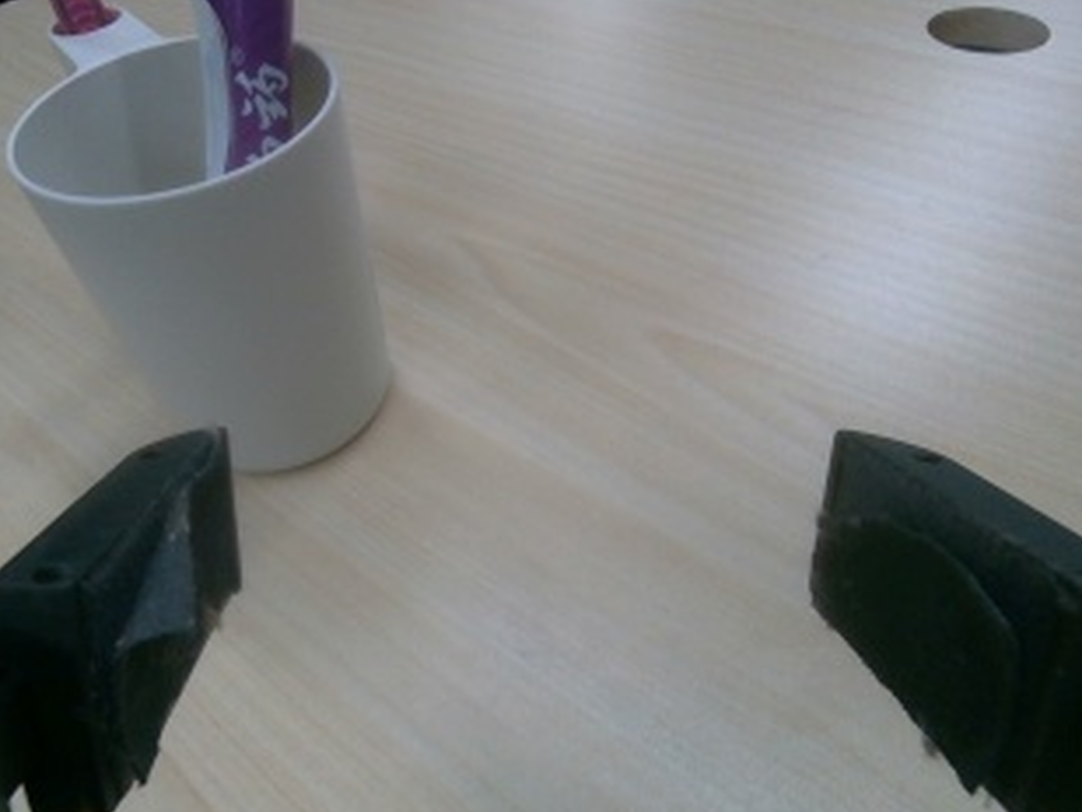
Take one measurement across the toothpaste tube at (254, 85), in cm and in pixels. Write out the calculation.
Actual span: about 2.0 cm
Edges: (204, 85), (288, 85)
Span in pixels = 288 - 204 = 84 px
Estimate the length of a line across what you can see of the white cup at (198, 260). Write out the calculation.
Actual span: about 11.5 cm
Edges: (158, 43), (236, 466)
Span in pixels = sqrt((236 - 158)^2 + (466 - 43)^2) = 430 px
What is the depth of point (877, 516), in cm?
8.5
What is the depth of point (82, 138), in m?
0.189
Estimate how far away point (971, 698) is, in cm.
7.2
